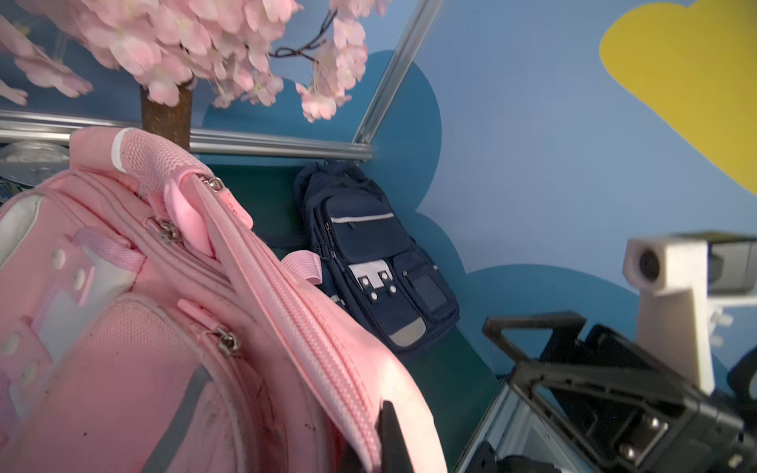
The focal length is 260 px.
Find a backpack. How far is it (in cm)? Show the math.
Pixel: (382, 276)
Edges: (301, 170), (429, 347)
Size in the image = sqrt((429 - 301)^2 + (347 - 170)^2) = 218 px
Physical size ≈ 42.4 cm
Distance from the camera = focal length * physical size / size in the image = 260 * 42.4 / 218 = 50.6 cm
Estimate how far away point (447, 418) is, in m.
0.480
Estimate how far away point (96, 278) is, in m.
0.147
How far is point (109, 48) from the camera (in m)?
0.191
